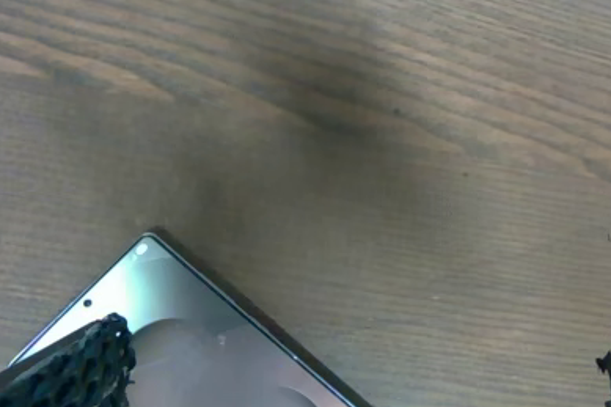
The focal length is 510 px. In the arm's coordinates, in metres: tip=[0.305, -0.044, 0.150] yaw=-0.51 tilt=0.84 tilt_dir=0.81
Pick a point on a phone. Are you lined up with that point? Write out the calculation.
Phone: at (231, 392)
Spot straight below the gripper: (292, 356)
Gap right in the image ≈ -0.025 m
Gap up in the image ≈ -0.015 m
Image right, in the arm's axes = (cos(yaw), sin(yaw)) = (cos(-0.51), sin(-0.51)) = (0.873, -0.488)
Image up, in the arm's axes = (-sin(yaw), cos(yaw)) = (0.488, 0.873)
Move = gap right × image right + gap up × image up = -0.025 × (0.873, -0.488) + (-0.015) × (0.488, 0.873) = (-0.029, -0.001) m
Goal = tip + move = (0.305, -0.044) + (-0.029, -0.001) = (0.276, -0.045) m
Length of the move = √((-0.029)² + (-0.001)²) = 0.029 m
Lined up (within 0.02 m)? 0.029 ≥ 0.02, so no
